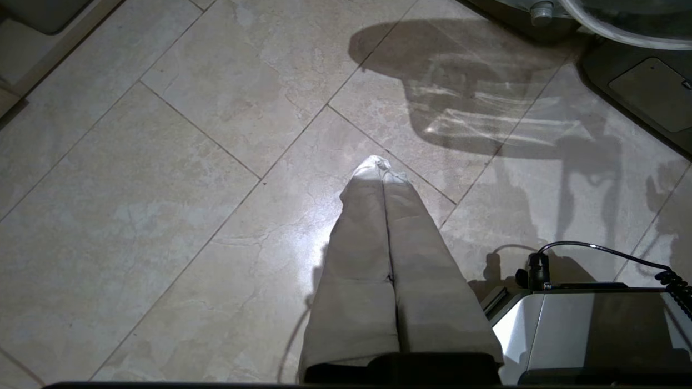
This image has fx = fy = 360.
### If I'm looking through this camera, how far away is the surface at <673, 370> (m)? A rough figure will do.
0.45 m

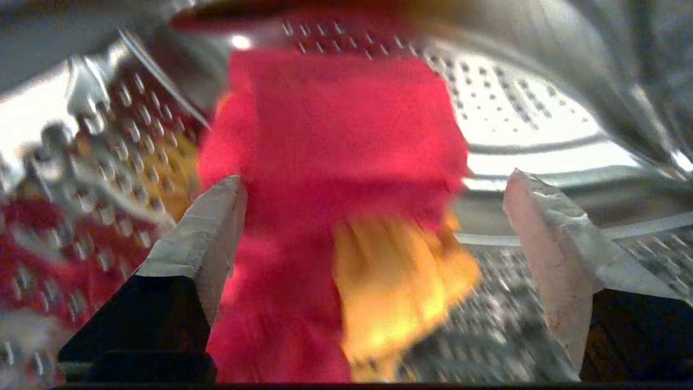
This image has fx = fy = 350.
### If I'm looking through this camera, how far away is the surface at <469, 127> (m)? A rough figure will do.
0.28 m

